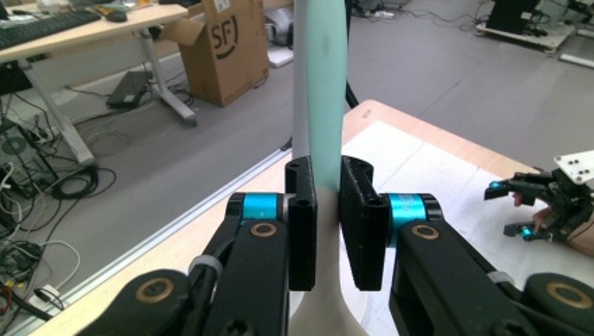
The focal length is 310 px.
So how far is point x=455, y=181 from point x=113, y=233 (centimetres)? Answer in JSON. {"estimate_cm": 132.7}
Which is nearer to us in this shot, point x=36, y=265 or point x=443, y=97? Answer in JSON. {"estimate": "point x=36, y=265"}
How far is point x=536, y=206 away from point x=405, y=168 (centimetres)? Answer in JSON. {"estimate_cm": 24.9}
